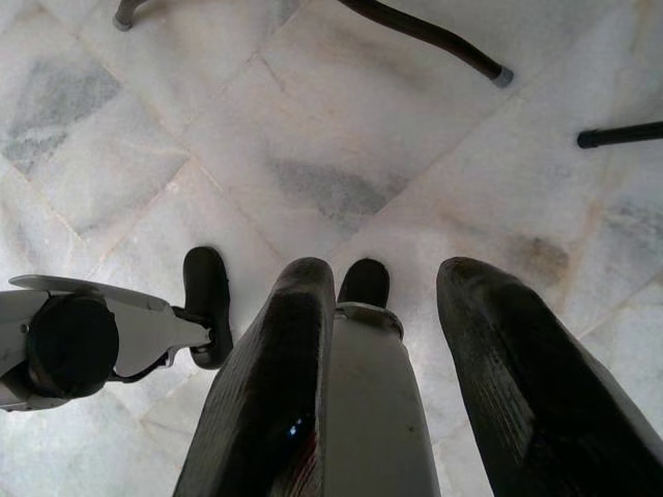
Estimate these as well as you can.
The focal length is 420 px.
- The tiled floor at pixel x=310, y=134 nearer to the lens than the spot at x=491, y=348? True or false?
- false
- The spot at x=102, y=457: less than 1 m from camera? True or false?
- true
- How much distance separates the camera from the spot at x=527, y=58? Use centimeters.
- 61.3 cm
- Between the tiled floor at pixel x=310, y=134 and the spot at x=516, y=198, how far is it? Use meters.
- 0.327 m
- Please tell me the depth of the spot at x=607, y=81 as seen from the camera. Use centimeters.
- 59.9 cm
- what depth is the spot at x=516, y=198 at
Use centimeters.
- 61.9 cm
